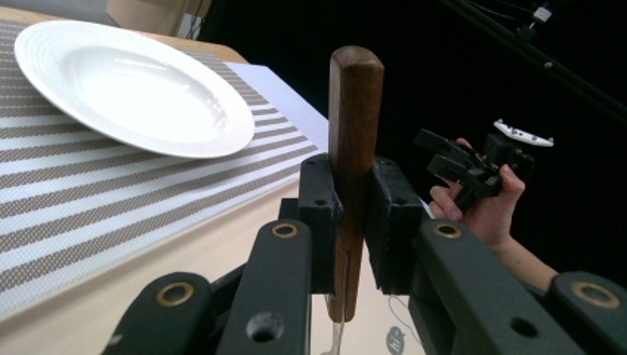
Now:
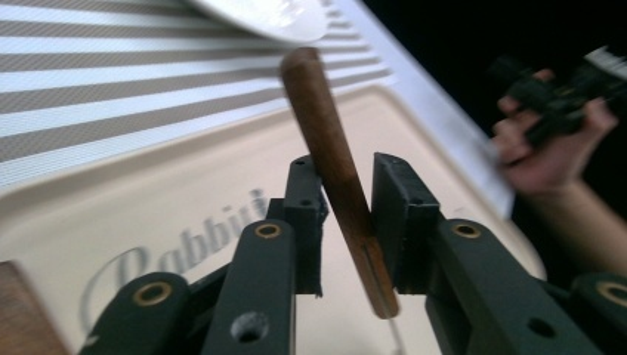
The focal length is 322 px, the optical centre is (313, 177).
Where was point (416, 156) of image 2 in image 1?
hidden
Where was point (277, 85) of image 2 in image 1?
[204, 194]
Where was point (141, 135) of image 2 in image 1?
[53, 276]
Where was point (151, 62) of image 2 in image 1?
[73, 199]
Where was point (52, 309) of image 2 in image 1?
out of view
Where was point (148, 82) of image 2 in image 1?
[68, 219]
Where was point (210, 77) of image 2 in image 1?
[134, 201]
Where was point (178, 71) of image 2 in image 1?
[100, 202]
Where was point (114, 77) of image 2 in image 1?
[32, 222]
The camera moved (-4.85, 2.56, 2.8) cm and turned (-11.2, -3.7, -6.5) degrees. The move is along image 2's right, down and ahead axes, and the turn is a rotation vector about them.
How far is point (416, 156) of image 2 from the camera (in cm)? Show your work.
In image 1: hidden, so can't triangulate
Depth by eye ≈ 34.2 cm
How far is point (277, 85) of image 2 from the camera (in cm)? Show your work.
In image 1: (204, 194)
Lens distortion: small
With the camera's turn undone = (204, 194) rotated by (11.2, 3.7, 6.5) degrees = (228, 120)
Shift in x = 228 − 277 = -49 px
Pixels from centre = 228 − 313 = -85 px
Depth = (focal length × move right − pixels from centre × move ahead) ÷ shift = (322 × (-4.85) − (-85) × 2.8) ÷ (-49) = (-1561.7 − (-238)) ÷ (-49) = -1323.7 ÷ (-49) = 27.0 cm
